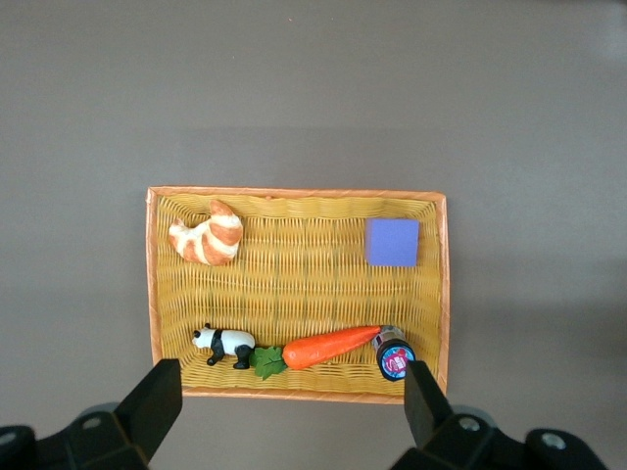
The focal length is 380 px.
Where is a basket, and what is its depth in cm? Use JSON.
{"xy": [299, 279], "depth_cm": 56.1}
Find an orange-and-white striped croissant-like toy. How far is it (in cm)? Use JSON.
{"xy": [210, 244], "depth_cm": 51.1}
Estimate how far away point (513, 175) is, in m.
0.550
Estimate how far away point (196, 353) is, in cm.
56.2
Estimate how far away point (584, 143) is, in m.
0.545
